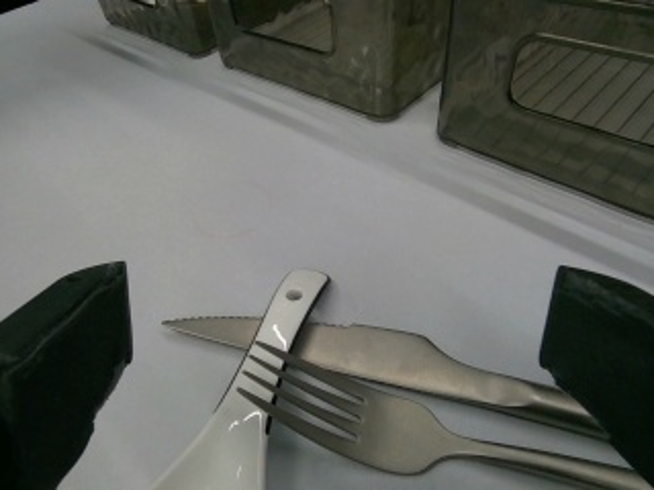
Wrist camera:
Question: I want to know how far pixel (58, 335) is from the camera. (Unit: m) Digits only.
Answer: 0.061

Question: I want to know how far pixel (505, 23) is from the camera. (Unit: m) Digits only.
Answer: 0.176

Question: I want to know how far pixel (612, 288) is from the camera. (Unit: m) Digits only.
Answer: 0.075

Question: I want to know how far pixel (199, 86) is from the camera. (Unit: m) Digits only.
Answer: 0.300

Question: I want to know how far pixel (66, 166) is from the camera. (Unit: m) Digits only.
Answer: 0.253

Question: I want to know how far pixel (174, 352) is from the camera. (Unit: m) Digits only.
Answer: 0.163

